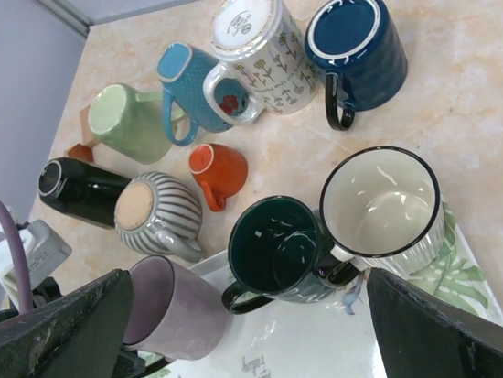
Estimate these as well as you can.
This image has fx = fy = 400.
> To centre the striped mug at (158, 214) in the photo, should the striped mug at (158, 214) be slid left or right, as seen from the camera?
right
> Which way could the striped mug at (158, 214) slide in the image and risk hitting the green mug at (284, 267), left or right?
right
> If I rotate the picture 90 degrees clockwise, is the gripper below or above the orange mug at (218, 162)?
below
